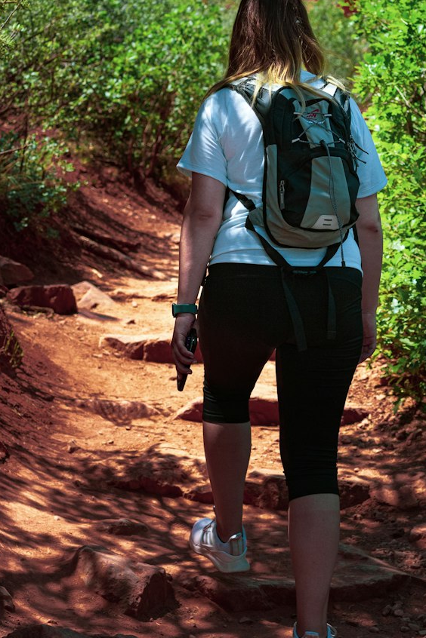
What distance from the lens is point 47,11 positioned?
8.30 metres

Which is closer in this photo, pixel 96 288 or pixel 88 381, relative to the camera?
pixel 88 381

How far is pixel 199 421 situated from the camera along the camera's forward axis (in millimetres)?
5534

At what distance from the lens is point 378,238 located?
3.10 metres

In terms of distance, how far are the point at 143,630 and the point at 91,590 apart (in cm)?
23

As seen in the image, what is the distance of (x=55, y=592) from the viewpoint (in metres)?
3.29

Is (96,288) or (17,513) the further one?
(96,288)

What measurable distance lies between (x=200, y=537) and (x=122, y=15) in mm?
9264

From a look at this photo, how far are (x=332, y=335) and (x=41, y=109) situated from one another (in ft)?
21.7

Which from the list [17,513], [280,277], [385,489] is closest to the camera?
[280,277]

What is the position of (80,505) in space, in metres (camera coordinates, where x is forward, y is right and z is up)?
(4.13, -0.53, -0.75)

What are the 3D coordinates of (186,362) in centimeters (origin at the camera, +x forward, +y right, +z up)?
(302, -8, -13)

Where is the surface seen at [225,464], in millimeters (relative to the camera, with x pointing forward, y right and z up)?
(3304, 42, -473)

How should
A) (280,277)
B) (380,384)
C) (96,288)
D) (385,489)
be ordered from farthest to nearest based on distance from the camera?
1. (96,288)
2. (380,384)
3. (385,489)
4. (280,277)

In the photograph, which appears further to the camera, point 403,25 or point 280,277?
point 403,25

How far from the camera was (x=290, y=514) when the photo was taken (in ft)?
9.74

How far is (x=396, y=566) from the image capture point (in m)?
3.86

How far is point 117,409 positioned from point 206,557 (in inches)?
75.0

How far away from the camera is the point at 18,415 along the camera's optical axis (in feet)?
16.2

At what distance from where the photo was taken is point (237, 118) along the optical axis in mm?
2893

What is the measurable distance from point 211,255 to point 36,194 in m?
5.43

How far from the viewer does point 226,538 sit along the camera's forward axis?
139 inches

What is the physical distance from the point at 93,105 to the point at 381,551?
8.43 m
